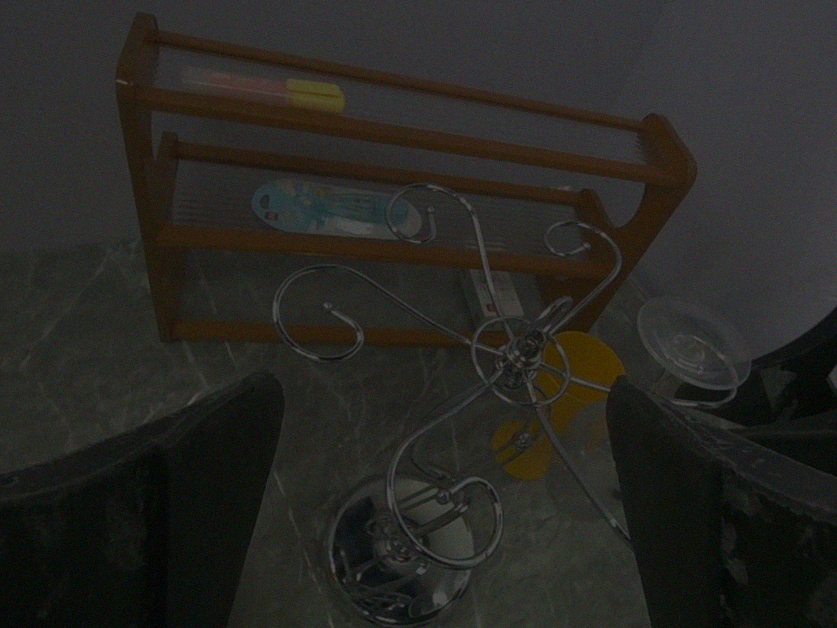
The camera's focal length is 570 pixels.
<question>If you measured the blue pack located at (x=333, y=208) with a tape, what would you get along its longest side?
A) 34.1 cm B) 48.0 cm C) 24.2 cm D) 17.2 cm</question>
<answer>D) 17.2 cm</answer>
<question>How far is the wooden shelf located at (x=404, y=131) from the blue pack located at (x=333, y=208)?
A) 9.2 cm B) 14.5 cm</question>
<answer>B) 14.5 cm</answer>
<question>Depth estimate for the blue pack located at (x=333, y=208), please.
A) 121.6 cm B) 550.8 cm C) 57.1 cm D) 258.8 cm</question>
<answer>C) 57.1 cm</answer>
